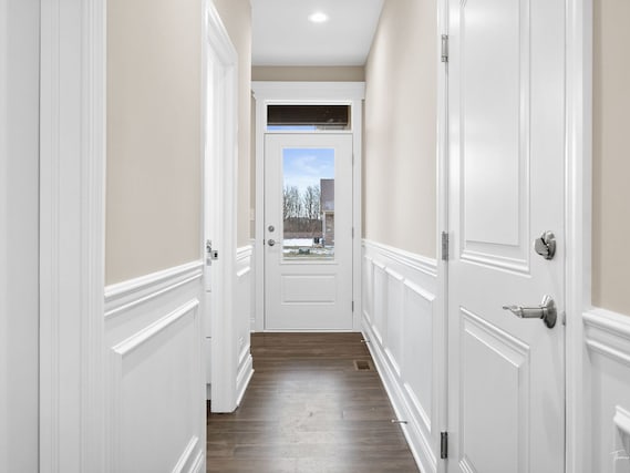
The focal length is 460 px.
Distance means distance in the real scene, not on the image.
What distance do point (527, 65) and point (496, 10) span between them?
287 millimetres

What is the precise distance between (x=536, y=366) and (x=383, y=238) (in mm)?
2309

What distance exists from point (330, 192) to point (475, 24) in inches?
130

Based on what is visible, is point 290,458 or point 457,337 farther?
point 290,458

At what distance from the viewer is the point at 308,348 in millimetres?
4090

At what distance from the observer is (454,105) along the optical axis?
1.67m

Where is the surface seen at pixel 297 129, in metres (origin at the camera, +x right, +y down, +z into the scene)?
(-0.18, -1.12, 4.77)

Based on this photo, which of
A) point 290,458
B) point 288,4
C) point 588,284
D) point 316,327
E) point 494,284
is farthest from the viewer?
point 316,327

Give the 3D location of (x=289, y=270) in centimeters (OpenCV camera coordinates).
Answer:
(-27, 36, 477)

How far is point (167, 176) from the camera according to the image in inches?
60.0

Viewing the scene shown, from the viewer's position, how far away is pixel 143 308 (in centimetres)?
131

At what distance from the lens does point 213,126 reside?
2699mm

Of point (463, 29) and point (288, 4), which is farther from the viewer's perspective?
point (288, 4)

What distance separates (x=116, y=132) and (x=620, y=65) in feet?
3.57

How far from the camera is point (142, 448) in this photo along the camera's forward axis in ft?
4.37

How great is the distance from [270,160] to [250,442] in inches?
120

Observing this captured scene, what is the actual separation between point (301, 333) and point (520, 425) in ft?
11.8

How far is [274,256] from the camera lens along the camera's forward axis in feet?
15.6

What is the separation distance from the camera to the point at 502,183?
128 cm

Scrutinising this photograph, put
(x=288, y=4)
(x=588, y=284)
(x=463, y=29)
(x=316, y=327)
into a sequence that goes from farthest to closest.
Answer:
(x=316, y=327) > (x=288, y=4) > (x=463, y=29) > (x=588, y=284)

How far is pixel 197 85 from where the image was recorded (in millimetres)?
1853

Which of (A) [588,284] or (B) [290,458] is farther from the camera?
(B) [290,458]

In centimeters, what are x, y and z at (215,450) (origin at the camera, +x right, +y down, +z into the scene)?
(-49, 105, 224)
